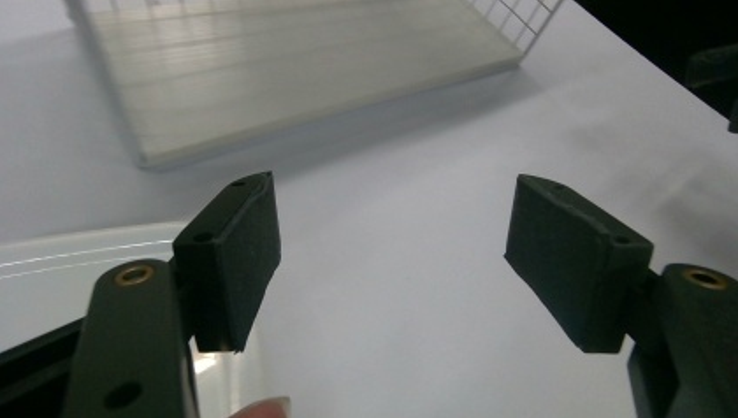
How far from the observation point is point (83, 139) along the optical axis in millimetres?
251

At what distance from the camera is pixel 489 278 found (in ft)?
0.892

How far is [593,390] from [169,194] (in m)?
0.302

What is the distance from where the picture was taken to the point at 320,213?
0.873 ft

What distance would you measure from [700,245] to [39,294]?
0.499 metres

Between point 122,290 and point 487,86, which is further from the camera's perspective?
point 487,86

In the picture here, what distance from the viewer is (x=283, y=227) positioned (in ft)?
0.830

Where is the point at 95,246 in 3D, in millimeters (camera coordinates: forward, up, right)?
(216, -21, -156)

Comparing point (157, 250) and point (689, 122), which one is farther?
point (689, 122)

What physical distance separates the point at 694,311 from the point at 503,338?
8.00 inches

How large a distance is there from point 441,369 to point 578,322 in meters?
0.162

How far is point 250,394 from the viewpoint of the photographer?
0.196m

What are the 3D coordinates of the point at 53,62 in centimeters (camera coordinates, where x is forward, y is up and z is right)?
(27.7, 10.8, -23.1)

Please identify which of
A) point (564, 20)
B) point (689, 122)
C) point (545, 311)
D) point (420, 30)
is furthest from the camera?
point (564, 20)

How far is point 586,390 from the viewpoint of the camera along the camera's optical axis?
0.244 metres

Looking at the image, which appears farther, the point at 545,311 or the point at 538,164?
the point at 538,164

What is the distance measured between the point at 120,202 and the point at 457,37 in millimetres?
351

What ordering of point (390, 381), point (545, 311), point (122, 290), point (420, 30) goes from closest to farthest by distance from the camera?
1. point (122, 290)
2. point (390, 381)
3. point (545, 311)
4. point (420, 30)

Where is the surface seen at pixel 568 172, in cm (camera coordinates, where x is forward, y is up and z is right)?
(35.6, 3.4, 18.7)

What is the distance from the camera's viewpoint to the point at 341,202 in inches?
10.84

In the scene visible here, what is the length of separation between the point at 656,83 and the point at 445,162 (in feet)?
1.261

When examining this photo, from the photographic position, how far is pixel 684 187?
0.388 m

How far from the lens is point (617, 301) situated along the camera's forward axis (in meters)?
0.077
